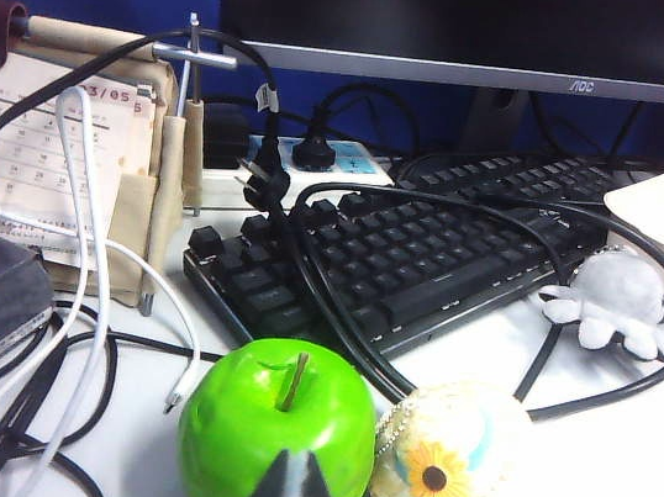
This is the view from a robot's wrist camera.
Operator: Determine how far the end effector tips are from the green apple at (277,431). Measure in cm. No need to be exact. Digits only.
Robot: 12
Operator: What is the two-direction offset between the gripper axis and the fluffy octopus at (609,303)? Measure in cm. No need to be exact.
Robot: 17 to the right; 13 down
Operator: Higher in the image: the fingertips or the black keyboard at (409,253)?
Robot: the black keyboard at (409,253)
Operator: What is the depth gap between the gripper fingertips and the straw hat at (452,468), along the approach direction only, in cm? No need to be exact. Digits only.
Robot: 8
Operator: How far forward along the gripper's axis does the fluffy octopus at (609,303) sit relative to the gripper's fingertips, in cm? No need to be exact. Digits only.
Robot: 23
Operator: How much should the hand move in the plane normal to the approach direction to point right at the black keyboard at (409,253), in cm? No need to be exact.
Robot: 5 to the right; 12 down
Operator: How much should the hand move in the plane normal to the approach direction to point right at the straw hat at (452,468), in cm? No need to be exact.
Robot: 5 to the right; 11 down
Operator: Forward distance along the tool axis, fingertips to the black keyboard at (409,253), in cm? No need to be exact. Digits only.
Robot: 27
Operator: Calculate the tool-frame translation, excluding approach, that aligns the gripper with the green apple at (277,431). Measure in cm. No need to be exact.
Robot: 2 to the left; 8 down
